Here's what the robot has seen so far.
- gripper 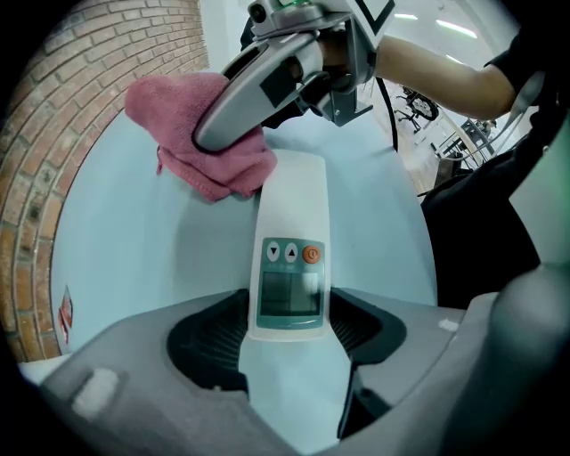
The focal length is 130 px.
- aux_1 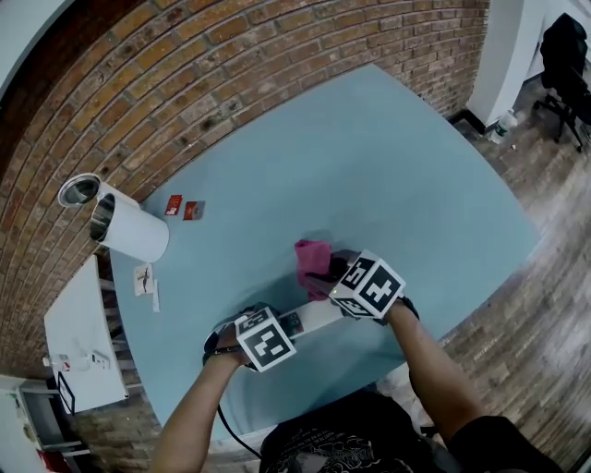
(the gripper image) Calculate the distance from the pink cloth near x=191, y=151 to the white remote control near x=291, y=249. approx. 9.7 cm
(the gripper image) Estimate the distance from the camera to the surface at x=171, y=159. approx. 7.4 cm
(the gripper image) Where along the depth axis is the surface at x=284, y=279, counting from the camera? approx. 8.5 cm
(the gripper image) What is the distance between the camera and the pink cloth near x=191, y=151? approx. 7.3 cm
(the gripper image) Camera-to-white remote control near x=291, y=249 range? approx. 9.2 cm
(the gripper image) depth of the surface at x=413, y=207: approx. 14.3 cm
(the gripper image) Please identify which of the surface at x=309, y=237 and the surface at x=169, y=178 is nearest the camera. the surface at x=309, y=237
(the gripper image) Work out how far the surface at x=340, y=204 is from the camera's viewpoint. approx. 12.9 cm
